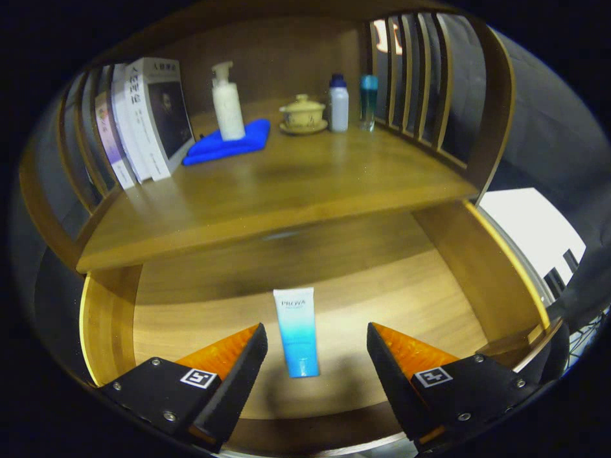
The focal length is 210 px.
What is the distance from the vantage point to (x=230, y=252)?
0.31m

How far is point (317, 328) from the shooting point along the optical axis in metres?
0.22

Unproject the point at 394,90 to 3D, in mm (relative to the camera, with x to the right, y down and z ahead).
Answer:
(164, -309, 294)

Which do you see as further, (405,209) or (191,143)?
(191,143)

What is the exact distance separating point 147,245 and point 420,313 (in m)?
0.33

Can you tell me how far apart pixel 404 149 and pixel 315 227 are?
238mm

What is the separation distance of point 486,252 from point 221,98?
454 millimetres

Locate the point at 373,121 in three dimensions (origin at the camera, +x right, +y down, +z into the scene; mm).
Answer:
(135, -254, 365)

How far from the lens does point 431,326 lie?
7.93 inches

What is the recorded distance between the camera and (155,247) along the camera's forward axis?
17.1cm

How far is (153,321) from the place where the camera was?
21.5 centimetres

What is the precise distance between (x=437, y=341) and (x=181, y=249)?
30.5 cm

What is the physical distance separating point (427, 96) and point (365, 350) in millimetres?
420

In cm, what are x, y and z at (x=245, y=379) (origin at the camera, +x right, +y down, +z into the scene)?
(-3.3, 9.1, 8.2)

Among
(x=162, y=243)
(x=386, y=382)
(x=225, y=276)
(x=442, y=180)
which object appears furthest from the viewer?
(x=225, y=276)

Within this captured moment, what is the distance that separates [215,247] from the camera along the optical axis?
0.18 metres

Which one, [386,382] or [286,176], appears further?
[286,176]

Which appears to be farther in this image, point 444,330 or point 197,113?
point 197,113

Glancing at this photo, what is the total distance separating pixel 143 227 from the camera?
0.640 ft

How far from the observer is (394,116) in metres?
0.35

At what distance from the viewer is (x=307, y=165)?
0.26 meters

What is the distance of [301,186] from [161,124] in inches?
10.29

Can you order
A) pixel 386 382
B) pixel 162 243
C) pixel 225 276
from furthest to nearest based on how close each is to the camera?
pixel 225 276 > pixel 162 243 > pixel 386 382
